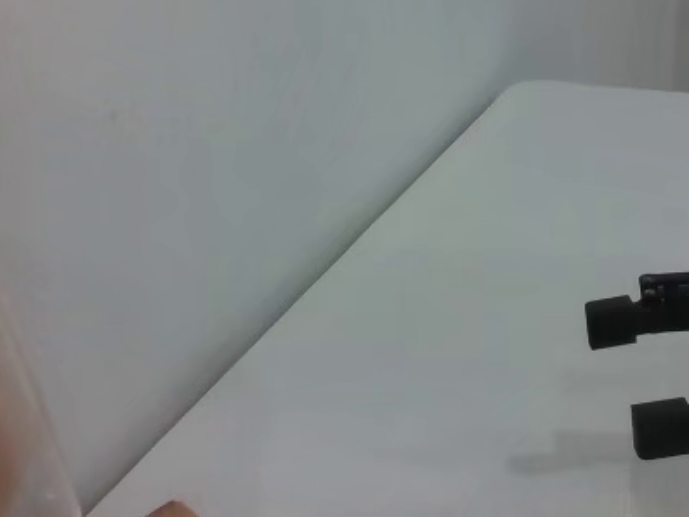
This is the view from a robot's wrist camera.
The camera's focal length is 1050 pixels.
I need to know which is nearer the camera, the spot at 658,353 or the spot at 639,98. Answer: the spot at 658,353
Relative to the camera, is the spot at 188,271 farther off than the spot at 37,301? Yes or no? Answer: yes
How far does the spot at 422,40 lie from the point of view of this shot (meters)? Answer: about 0.66 meters
